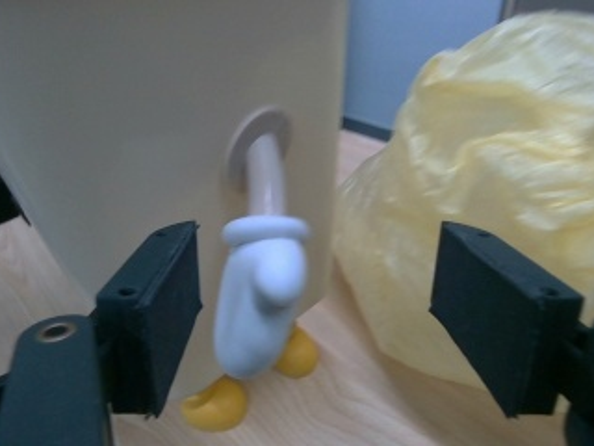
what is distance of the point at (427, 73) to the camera Around 0.246 m.
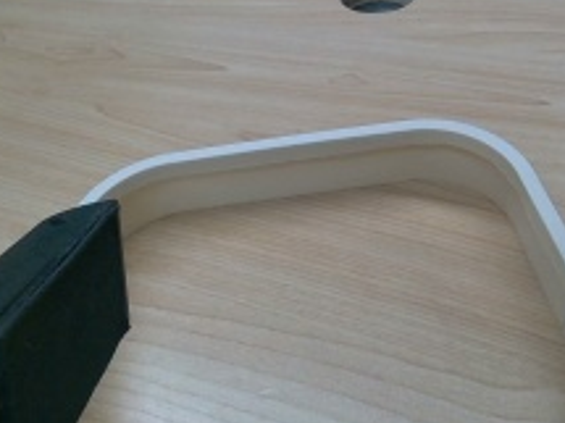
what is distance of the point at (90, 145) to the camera Around 0.298 m.
